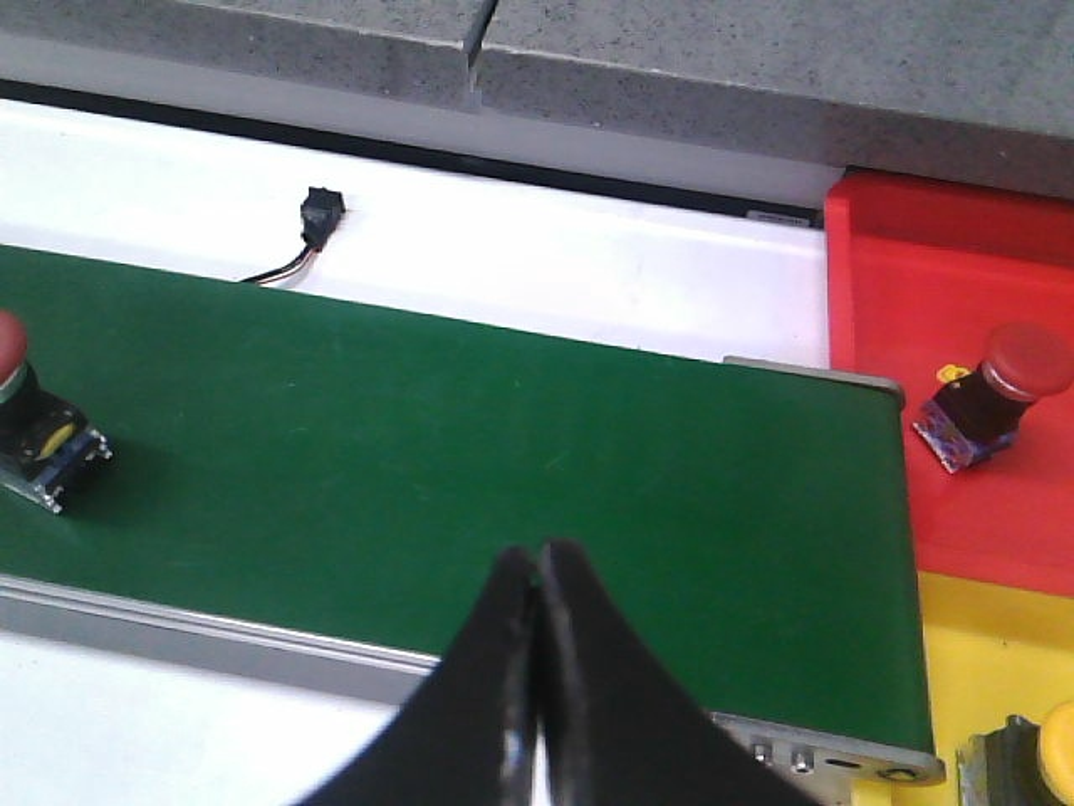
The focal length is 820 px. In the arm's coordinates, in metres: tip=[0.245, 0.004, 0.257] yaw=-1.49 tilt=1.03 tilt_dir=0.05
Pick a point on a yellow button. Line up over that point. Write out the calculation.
Yellow button: at (1058, 729)
Where the gripper would land: below the image
Offset right in the image ≈ 0.174 m
Offset up in the image ≈ 0.032 m
Image right, in the arm's axes = (cos(yaw), sin(yaw)) = (cos(-1.49), sin(-1.49)) = (0.081, -0.997)
Image up, in the arm's axes = (-sin(yaw), cos(yaw)) = (0.997, 0.081)
Move = offset right * image right + offset up * image up = 0.174 * (0.081, -0.997) + 0.032 * (0.997, 0.081) = (0.046, -0.171) m
New position = tip + move = (0.245, 0.004) + (0.046, -0.171) = (0.291, -0.167) m
Length of the move = sqrt(0.046^2 + (-0.171)^2) = 0.177 m
Already lined up (within 0.02 m)? 0.177 >= 0.02, so no
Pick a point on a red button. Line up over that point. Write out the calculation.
Red button: at (1031, 360)
Where the gripper would land: below the image
Offset right in the image ≈ 0.220 m
Offset up in the image ≈ 0.184 m
Image right, in the arm's axes = (cos(yaw), sin(yaw)) = (cos(-1.49), sin(-1.49)) = (0.081, -0.997)
Image up, in the arm's axes = (-sin(yaw), cos(yaw)) = (0.997, 0.081)
Move = offset right * image right + offset up * image up = 0.220 * (0.081, -0.997) + 0.184 * (0.997, 0.081) = (0.201, -0.204) m
New position = tip + move = (0.245, 0.004) + (0.201, -0.204) = (0.446, -0.200) m
Length of the move = sqrt(0.201^2 + (-0.204)^2) = 0.286 m
Already lined up (within 0.02 m)? 0.286 >= 0.02, so no
